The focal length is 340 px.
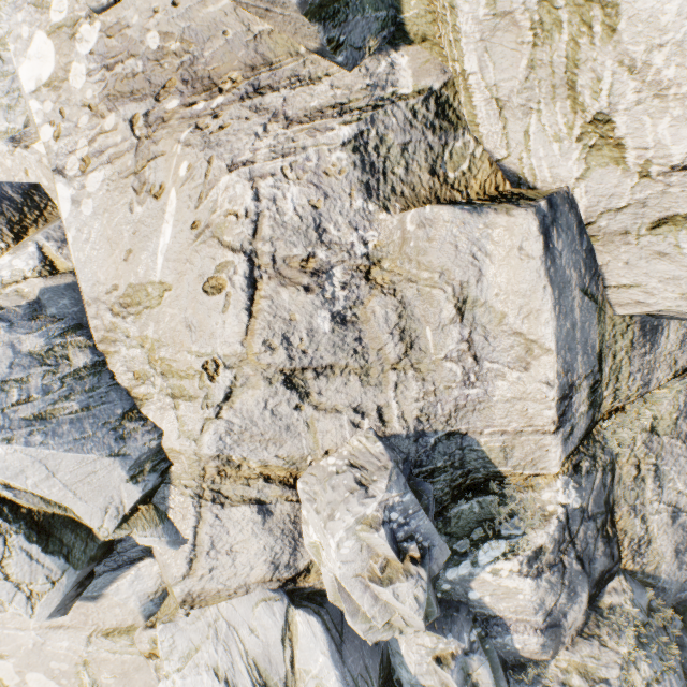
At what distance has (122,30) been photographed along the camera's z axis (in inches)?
236

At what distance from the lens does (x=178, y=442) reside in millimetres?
6566

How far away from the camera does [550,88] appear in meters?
4.89

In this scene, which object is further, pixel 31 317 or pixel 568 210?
pixel 31 317

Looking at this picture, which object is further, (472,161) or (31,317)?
(31,317)

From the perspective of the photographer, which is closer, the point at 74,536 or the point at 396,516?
the point at 396,516

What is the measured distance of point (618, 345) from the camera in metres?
7.23

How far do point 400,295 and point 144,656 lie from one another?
32.4 ft

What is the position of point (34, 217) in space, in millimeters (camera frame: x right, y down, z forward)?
(-6359, -2599, 7078)

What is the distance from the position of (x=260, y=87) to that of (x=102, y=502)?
799cm

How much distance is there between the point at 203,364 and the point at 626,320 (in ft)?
27.9

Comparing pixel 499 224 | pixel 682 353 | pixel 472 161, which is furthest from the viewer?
pixel 682 353

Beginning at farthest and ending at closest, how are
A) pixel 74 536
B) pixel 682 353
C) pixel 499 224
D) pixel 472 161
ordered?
pixel 682 353, pixel 74 536, pixel 472 161, pixel 499 224

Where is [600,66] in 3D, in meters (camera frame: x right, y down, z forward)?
(3.22, -3.47, 4.30)

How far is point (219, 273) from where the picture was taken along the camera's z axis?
596 centimetres

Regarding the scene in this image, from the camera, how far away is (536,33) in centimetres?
459

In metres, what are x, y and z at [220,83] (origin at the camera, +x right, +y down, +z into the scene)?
(-2.14, -4.53, 5.98)

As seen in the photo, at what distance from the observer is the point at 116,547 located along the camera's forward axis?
744 centimetres

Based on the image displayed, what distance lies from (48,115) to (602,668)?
54.8 feet

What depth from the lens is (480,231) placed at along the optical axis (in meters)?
5.68

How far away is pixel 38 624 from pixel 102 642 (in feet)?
4.63

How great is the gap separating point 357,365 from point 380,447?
5.22 feet

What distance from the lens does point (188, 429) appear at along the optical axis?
6520 millimetres
